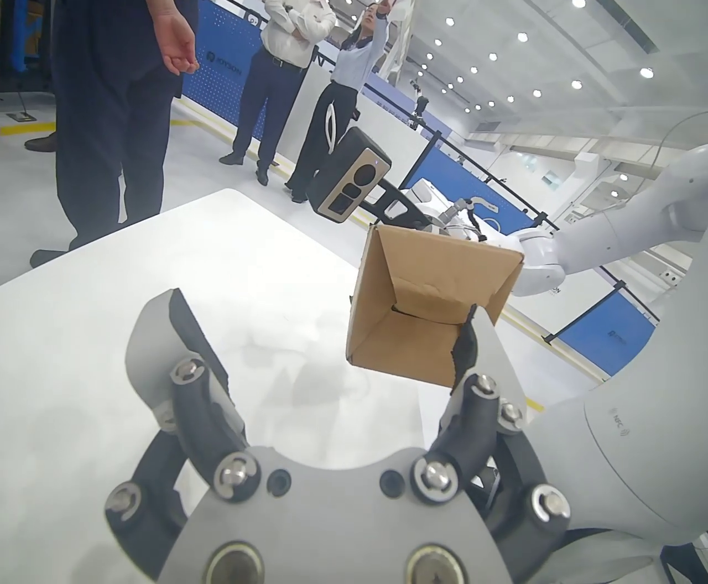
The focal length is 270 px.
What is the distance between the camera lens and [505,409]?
80 millimetres

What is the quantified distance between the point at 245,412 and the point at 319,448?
0.11m

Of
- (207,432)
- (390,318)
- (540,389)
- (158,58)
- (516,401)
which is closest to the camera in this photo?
(207,432)

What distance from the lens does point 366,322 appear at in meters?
0.16

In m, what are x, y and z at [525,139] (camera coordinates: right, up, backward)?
(3.517, 2.957, -4.761)

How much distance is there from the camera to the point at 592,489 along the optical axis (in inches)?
12.33

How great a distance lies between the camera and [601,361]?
323.4 centimetres

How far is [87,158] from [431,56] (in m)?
6.73

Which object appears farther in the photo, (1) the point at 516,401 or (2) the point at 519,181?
(2) the point at 519,181

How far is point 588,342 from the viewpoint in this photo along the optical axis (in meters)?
3.20

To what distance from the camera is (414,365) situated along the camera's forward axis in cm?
16.7

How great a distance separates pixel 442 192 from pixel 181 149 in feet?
8.09

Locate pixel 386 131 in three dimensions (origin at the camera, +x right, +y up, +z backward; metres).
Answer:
(0.468, 1.608, -2.540)

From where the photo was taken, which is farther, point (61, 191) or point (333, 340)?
point (61, 191)

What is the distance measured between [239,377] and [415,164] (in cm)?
282.1

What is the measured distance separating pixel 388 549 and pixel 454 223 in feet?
0.94

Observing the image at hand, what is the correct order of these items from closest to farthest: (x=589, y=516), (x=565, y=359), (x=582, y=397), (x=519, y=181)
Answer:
(x=589, y=516) < (x=582, y=397) < (x=565, y=359) < (x=519, y=181)

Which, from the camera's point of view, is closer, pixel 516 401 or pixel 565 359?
pixel 516 401

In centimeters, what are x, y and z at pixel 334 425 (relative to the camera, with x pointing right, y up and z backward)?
(-0.6, -18.2, -37.3)

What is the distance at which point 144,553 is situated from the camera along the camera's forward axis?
5.1cm

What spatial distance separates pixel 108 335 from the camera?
286 mm

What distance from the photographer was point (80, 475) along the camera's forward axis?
0.20 meters

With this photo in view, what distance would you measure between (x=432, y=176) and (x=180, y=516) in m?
3.09
